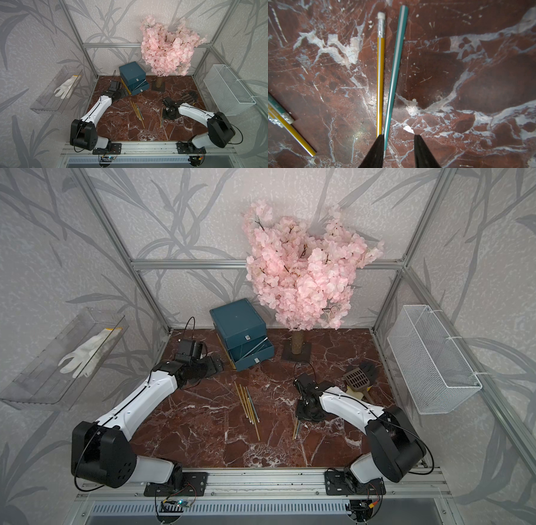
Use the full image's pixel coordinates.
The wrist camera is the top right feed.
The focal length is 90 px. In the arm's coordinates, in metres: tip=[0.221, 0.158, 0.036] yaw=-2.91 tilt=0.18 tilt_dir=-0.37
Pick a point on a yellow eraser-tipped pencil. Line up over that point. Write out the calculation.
Yellow eraser-tipped pencil: at (380, 73)
Where the gripper would land: (403, 116)
Offset right in the picture ≈ -0.026 m
Offset up in the picture ≈ 0.055 m
Picture right, in the arm's axes = (cos(yaw), sin(yaw)) = (cos(-2.91), sin(-2.91)) = (-0.973, -0.230)
Picture up, in the arm's axes = (-sin(yaw), cos(yaw)) = (0.230, -0.973)
Move = offset right × picture right + offset up × picture up = -0.026 × (-0.973, -0.230) + 0.055 × (0.230, -0.973) = (0.038, -0.048) m
Goal = tip + move = (0.221, 0.158) + (0.038, -0.048) = (0.259, 0.110) m
Length of the move = √(0.038² + (-0.048)²) = 0.061 m
Lined up to begin with (within 0.02 m)? 0.061 ≥ 0.02, so no
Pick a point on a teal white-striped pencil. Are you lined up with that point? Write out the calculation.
Teal white-striped pencil: at (395, 70)
Where the gripper would land: (403, 116)
Offset right in the picture ≈ -0.009 m
Offset up in the picture ≈ 0.059 m
Picture right, in the arm's axes = (cos(yaw), sin(yaw)) = (cos(-2.91), sin(-2.91)) = (-0.973, -0.230)
Picture up, in the arm's axes = (-sin(yaw), cos(yaw)) = (0.230, -0.973)
Move = offset right × picture right + offset up × picture up = -0.009 × (-0.973, -0.230) + 0.059 × (0.230, -0.973) = (0.022, -0.055) m
Goal = tip + move = (0.221, 0.158) + (0.022, -0.055) = (0.243, 0.103) m
Length of the move = √(0.022² + (-0.055)²) = 0.059 m
Lined up (within 0.02 m)? 0.059 ≥ 0.02, so no
